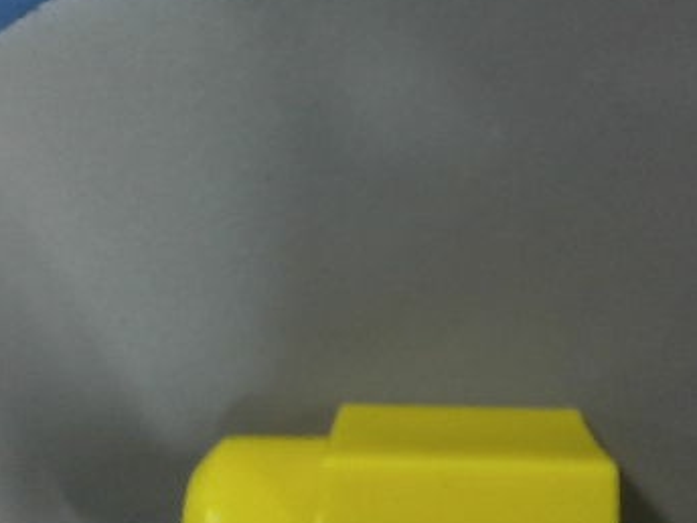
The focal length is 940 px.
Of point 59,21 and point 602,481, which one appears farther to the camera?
point 59,21

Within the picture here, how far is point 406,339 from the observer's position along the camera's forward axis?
15.1 centimetres

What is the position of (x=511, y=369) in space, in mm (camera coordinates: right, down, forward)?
(26, 17, 150)

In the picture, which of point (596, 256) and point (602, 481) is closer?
point (602, 481)

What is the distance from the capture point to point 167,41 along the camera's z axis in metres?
0.151

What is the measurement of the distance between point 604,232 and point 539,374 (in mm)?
24

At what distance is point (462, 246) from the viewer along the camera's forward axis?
0.149 meters

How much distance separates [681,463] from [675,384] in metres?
0.012

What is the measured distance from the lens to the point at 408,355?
0.495ft

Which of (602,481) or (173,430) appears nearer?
(602,481)

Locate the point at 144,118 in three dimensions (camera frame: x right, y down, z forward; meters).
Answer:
(-0.033, -0.023, 0.152)

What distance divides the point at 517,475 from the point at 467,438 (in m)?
0.012

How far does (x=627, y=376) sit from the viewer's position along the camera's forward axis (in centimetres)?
14.8

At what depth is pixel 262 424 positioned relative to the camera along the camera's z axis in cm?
15.3

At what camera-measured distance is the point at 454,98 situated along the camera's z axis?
14.7cm

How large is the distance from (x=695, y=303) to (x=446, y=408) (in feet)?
0.137

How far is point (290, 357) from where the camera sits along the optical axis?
0.152 m

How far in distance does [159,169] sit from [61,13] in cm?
3.0

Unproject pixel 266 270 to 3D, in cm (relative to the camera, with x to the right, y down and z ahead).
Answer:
(-1.3, 0.1, 15.2)

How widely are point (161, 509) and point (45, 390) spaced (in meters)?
0.028

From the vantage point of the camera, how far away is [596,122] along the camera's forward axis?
146mm
